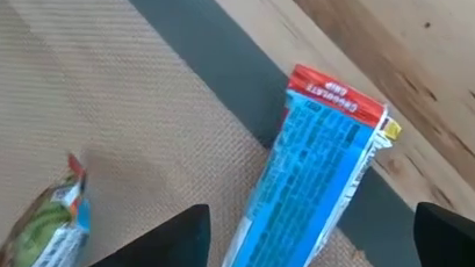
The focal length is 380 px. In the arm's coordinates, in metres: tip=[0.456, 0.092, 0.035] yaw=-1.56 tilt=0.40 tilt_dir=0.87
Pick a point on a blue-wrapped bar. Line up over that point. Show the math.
Blue-wrapped bar: pixel (301, 204)
Spot straight below the gripper: (325, 204)
Gap right in the image ≈ -0.009 m
Gap up in the image ≈ -0.001 m
Image right, in the arm's axes = (cos(yaw), sin(yaw)) = (cos(-1.56), sin(-1.56)) = (0.011, -1.000)
Image up, in the arm's axes = (-sin(yaw), cos(yaw)) = (1.000, 0.011)
Move = gap right × image right + gap up × image up = -0.009 × (0.011, -1.000) + (-0.001) × (1.000, 0.011) = (-0.001, 0.009) m
Target = tip + move = (0.456, 0.092) + (-0.001, 0.009) = (0.455, 0.101) m
Length of the move = √((-0.001)² + 0.009²) = 0.009 m
Lined up already (within 0.02 m)? 0.009 < 0.02, so yes
